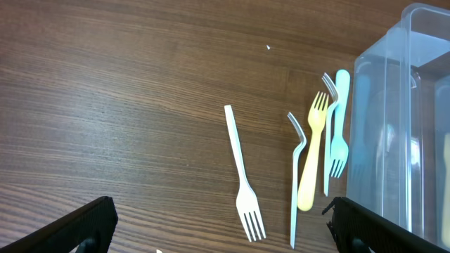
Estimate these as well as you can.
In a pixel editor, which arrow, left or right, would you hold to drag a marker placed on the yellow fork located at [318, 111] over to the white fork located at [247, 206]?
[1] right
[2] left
2
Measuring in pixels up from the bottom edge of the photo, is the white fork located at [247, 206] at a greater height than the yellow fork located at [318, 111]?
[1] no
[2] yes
1
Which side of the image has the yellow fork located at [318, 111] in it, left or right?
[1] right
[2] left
1
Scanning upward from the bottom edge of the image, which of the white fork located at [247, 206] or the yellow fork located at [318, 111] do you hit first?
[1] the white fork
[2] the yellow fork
1
